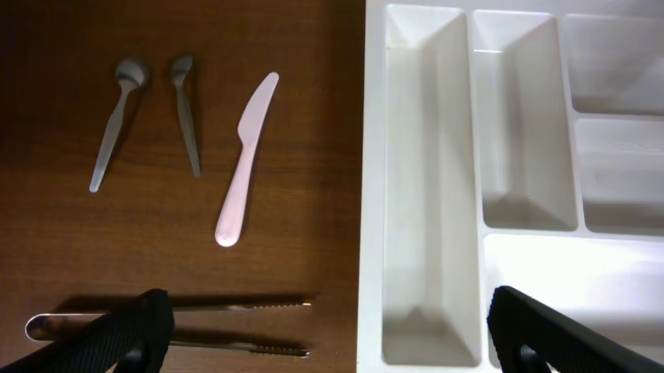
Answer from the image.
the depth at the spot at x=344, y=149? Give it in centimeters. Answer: Depth: 32.0cm.
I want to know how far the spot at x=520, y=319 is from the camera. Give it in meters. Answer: The depth is 0.081m.
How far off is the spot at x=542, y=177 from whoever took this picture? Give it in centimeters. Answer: The depth is 30.2cm.
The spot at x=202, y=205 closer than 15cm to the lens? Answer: no
